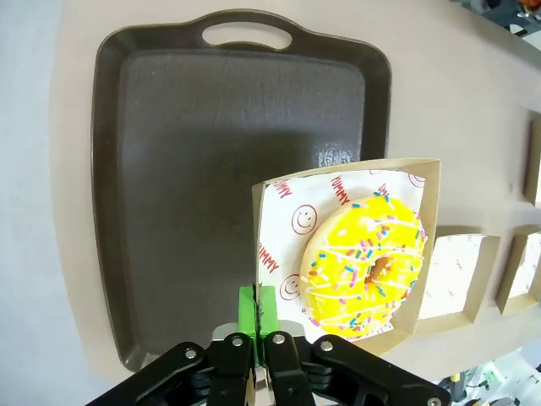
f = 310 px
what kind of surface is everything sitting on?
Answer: A plain, light beige tabletop.
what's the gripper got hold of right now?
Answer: edge of a paper-lined cardboard box
which is deeper point column 503, row 213 or the yellow-iced donut at column 365, row 265
Answer: point column 503, row 213
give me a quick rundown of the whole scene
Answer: A black gripper with green fingertips is at the edge of a cardboard box that holds a yellow-iced donut with sprinkles on printed paper. A large dark brown tray with a handle cutout sits on the beige table, partly under the box. More small lined boxes are off to the right, with some blurry clutter in the right-hand corners.
Give me the range from the camera to the paper-lined cardboard box at column 279, row 229. Report lengths in inches.
Answer: 6.4
